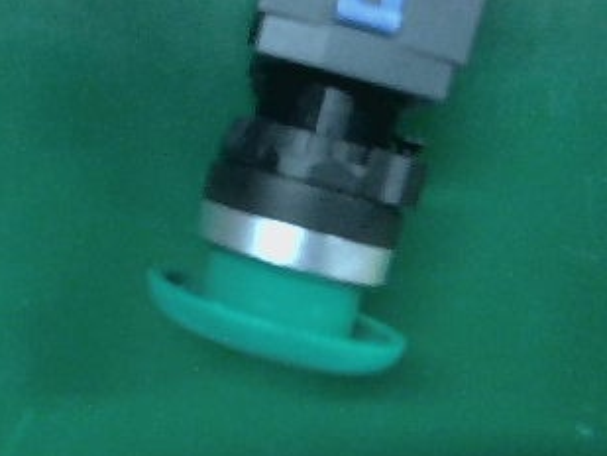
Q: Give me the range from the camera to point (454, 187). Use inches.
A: 6.5 inches
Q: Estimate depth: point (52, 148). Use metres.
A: 0.158 metres
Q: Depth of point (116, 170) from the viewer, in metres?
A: 0.159 metres
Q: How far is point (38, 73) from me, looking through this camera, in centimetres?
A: 15.6 centimetres
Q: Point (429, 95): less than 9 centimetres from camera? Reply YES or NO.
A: NO
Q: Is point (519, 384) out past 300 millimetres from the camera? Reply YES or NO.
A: NO
